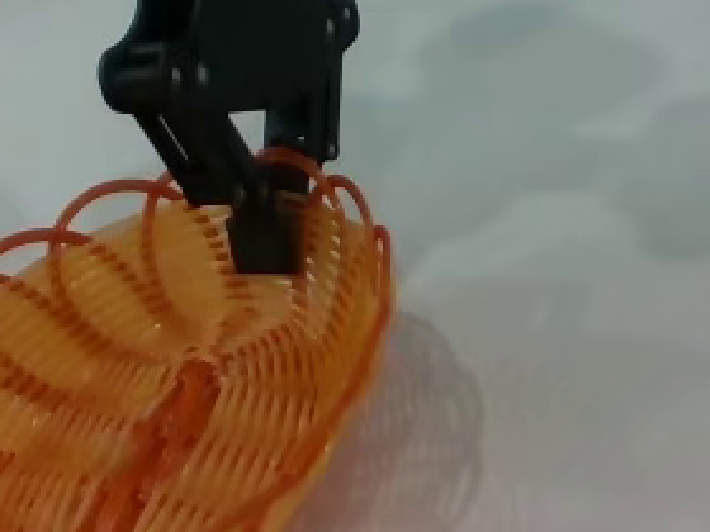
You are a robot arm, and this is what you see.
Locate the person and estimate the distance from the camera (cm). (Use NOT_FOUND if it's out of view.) NOT_FOUND
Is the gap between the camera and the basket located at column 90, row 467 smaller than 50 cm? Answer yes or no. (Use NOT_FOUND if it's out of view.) Yes
